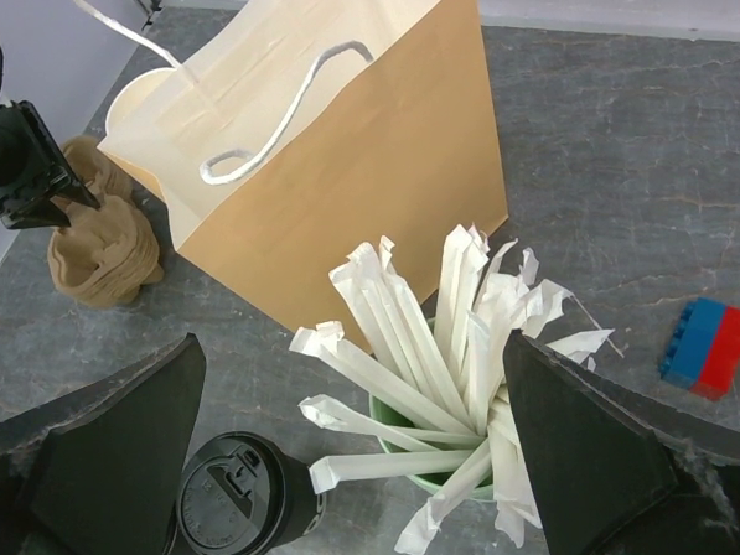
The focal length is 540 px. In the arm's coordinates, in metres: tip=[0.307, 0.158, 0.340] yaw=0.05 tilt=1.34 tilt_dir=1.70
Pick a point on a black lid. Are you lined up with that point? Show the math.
Black lid: pixel (231, 501)
Spot straight below the gripper: (460, 450)
Gap right in the image ≈ -0.161 m
Gap up in the image ≈ -0.026 m
Image right, in the arm's axes = (cos(yaw), sin(yaw)) = (cos(0.05), sin(0.05)) = (0.999, 0.050)
Image up, in the arm's axes = (-sin(yaw), cos(yaw)) = (-0.050, 0.999)
Move = gap right × image right + gap up × image up = -0.161 × (0.999, 0.050) + (-0.026) × (-0.050, 0.999) = (-0.160, -0.034) m
New position = tip + move = (0.307, 0.158) + (-0.160, -0.034) = (0.147, 0.124) m
Length of the move = √((-0.160)² + (-0.034)²) = 0.164 m
Lined up (within 0.02 m)? 0.164 ≥ 0.02, so no
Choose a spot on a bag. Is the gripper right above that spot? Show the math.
Bag: pixel (373, 166)
Spot straight below the gripper: (460, 450)
Gap right in the image ≈ -0.027 m
Gap up in the image ≈ 0.156 m
Image right, in the arm's axes = (cos(yaw), sin(yaw)) = (cos(0.05), sin(0.05)) = (0.999, 0.050)
Image up, in the arm's axes = (-sin(yaw), cos(yaw)) = (-0.050, 0.999)
Move = gap right × image right + gap up × image up = -0.027 × (0.999, 0.050) + 0.156 × (-0.050, 0.999) = (-0.035, 0.154) m
New position = tip + move = (0.307, 0.158) + (-0.035, 0.154) = (0.272, 0.312) m
Length of the move = √((-0.035)² + 0.154²) = 0.158 m
Lined up (within 0.02 m)? 0.158 ≥ 0.02, so no
